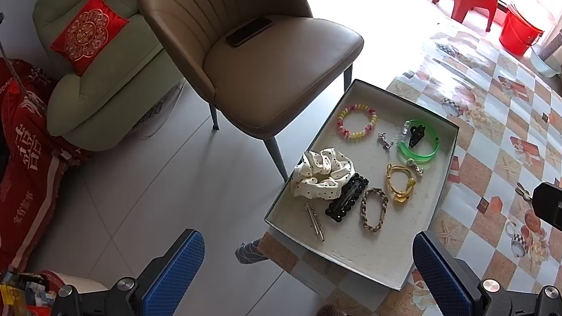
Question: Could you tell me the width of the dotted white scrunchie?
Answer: Roughly 0.066 metres.

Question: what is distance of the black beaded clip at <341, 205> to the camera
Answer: Estimated at 0.353 metres.

